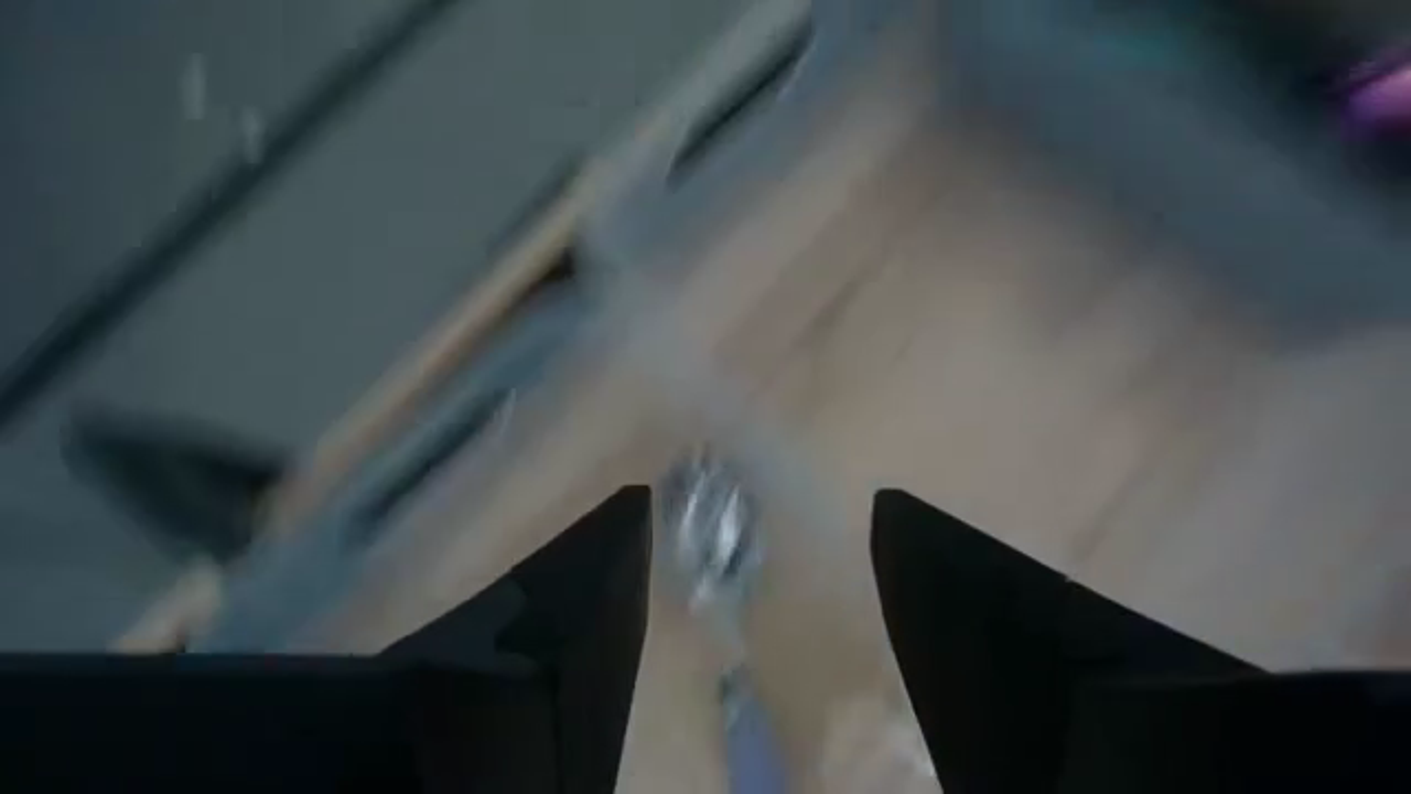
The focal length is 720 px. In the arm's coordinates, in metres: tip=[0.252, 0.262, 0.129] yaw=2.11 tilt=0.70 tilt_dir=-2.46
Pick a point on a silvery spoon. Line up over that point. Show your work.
Silvery spoon: at (711, 530)
Spot straight below the gripper: (790, 595)
Gap right in the picture ≈ -0.025 m
Gap up in the picture ≈ 0.021 m
Picture right, in the arm's axes = (cos(yaw), sin(yaw)) = (cos(2.11), sin(2.11)) = (-0.513, 0.858)
Picture up, in the arm's axes = (-sin(yaw), cos(yaw)) = (-0.858, -0.513)
Move = gap right × picture right + gap up × picture up = -0.025 × (-0.513, 0.858) + 0.021 × (-0.858, -0.513) = (-0.005, -0.032) m
New position = tip + move = (0.252, 0.262) + (-0.005, -0.032) = (0.247, 0.230) m
Distance to move = √((-0.005)² + (-0.032)²) = 0.032 m
Lined up before moving (within 0.02 m)? 0.032 ≥ 0.02, so no
